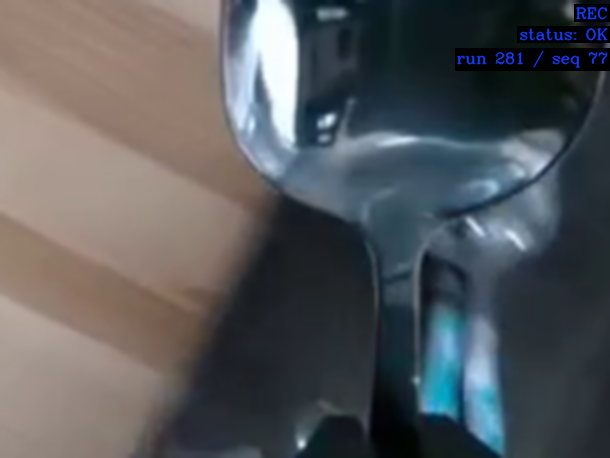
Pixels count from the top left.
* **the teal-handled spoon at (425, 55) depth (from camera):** 0.10 m
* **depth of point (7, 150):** 0.22 m
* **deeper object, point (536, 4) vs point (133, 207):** point (133, 207)
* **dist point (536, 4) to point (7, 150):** 0.15 m
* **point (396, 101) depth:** 0.11 m
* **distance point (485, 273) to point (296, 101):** 0.13 m
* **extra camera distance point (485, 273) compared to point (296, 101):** 0.12 m
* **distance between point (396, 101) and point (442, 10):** 0.01 m
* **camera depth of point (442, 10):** 0.10 m
